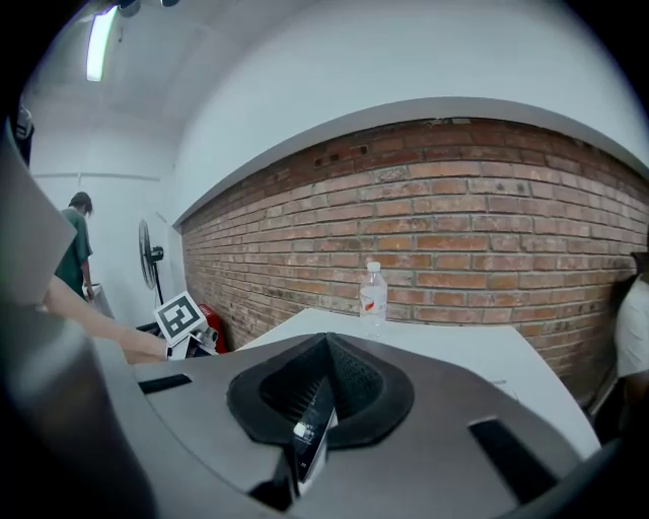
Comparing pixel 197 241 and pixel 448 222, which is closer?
pixel 448 222

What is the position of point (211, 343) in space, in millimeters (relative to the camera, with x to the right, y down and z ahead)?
(-185, 138, 197)

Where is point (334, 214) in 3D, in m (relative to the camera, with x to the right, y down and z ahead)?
(0.035, -0.169, 0.571)

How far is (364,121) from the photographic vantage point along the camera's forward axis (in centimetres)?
39.1

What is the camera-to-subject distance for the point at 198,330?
0.567 ft

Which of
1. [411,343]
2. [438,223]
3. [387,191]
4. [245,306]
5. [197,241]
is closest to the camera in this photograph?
[411,343]

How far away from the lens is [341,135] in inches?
18.70

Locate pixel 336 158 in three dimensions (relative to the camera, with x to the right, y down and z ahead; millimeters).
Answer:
(44, -395, 542)

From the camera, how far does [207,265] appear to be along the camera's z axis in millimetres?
1224

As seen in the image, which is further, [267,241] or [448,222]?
[267,241]

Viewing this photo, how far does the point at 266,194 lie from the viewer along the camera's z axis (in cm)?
74.5

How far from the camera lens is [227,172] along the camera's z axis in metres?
0.686

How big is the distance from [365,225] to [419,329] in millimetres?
394

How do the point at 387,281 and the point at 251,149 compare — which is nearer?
the point at 387,281

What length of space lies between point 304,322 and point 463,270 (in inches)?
22.23

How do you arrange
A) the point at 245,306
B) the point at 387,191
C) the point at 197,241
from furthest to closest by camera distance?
the point at 197,241
the point at 245,306
the point at 387,191

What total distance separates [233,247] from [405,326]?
1.055 metres

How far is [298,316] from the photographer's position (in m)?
0.585

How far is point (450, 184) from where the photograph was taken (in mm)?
369

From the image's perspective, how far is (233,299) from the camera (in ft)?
3.316

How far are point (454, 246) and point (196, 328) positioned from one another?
0.633 meters

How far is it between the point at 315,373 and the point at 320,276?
1.758 ft

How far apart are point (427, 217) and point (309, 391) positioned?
20.44 inches
